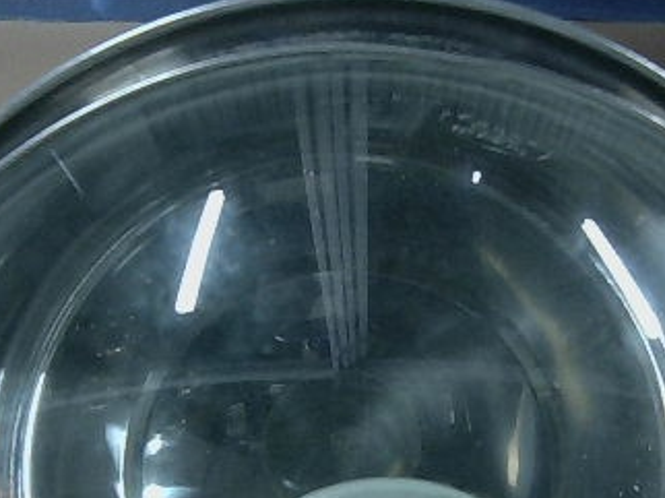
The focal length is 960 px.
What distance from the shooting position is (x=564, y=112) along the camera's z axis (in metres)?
0.199

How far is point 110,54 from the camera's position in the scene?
19.2 cm

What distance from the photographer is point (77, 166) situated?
19.7 cm

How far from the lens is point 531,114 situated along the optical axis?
0.202 meters

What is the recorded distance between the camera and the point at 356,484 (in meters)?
0.162

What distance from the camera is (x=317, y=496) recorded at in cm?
16.2

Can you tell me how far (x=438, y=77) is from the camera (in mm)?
199

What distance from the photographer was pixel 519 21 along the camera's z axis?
0.637ft
